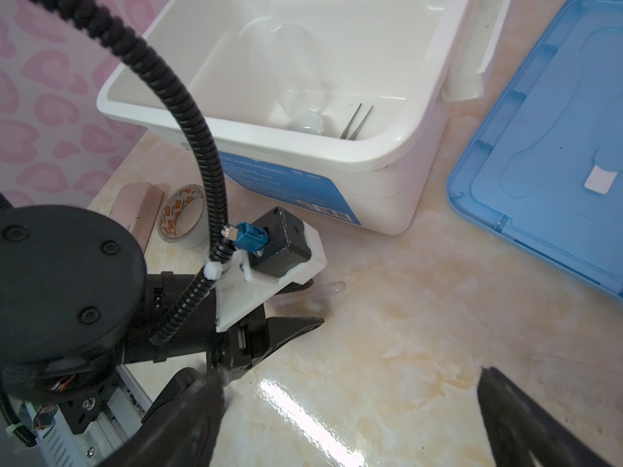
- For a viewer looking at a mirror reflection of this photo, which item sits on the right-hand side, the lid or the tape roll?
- The tape roll
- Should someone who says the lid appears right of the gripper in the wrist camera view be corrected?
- No
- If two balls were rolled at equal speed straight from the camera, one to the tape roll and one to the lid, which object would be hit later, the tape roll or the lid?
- The tape roll
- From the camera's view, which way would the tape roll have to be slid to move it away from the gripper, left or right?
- Left
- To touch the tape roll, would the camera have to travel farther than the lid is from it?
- Yes
